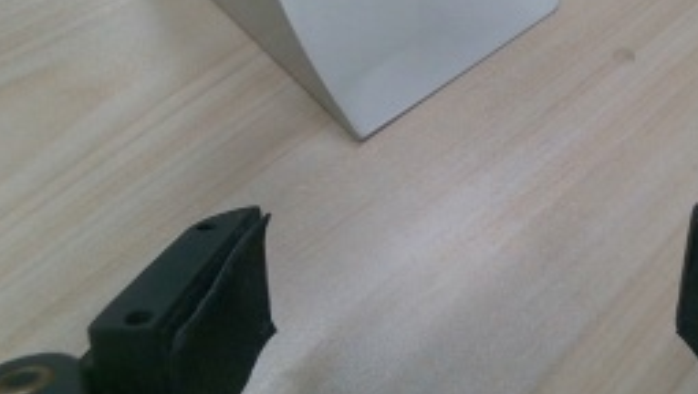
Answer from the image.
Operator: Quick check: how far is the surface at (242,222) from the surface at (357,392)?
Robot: 2.1 inches
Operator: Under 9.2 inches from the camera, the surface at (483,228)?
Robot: yes
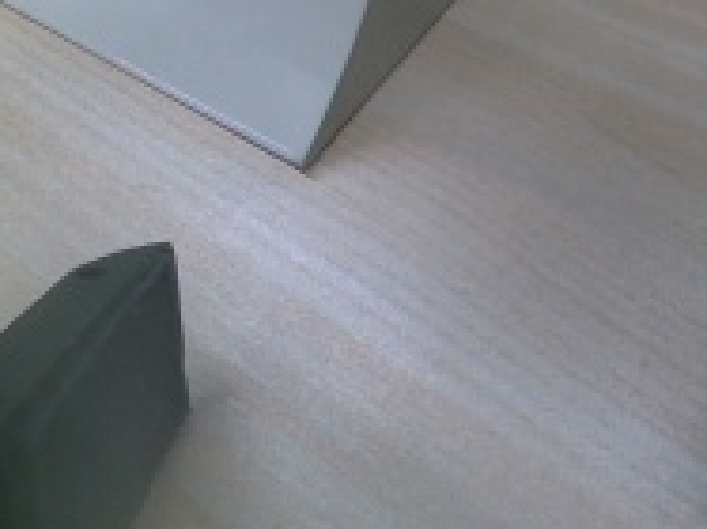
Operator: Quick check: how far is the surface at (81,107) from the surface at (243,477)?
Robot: 2.5 inches
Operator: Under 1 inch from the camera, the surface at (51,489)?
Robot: no
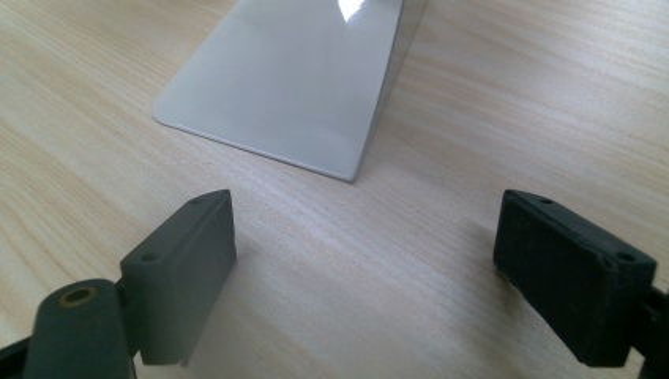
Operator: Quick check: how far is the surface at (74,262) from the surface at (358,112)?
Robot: 4.2 inches
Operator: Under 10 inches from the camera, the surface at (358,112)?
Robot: yes
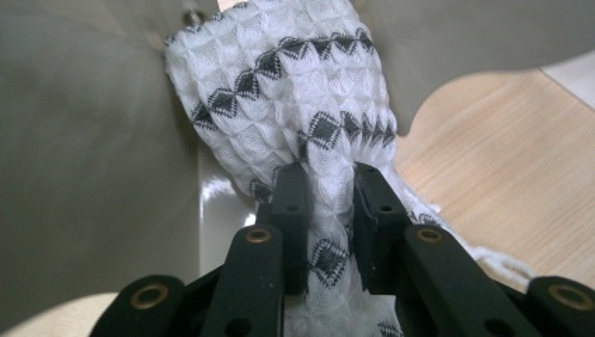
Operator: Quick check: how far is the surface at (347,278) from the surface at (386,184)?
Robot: 1.2 inches
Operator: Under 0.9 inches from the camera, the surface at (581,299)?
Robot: no
